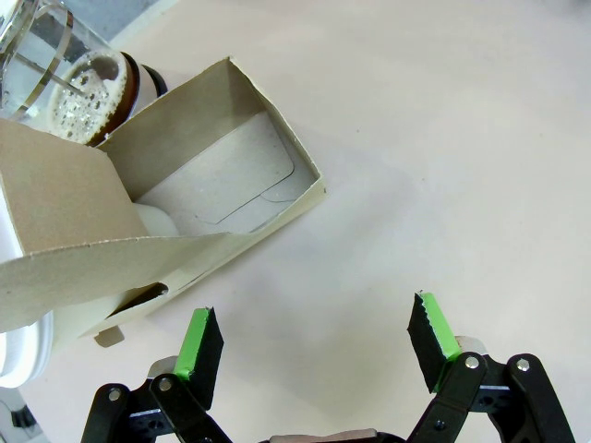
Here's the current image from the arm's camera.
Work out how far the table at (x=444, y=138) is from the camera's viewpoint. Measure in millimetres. 231 millimetres
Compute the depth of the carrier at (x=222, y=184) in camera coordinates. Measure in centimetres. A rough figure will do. 25 centimetres
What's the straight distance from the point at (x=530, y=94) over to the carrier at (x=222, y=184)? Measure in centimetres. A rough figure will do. 27 centimetres
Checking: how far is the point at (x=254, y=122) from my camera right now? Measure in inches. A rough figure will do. 10 inches
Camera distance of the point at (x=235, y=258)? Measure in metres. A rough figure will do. 0.25 metres
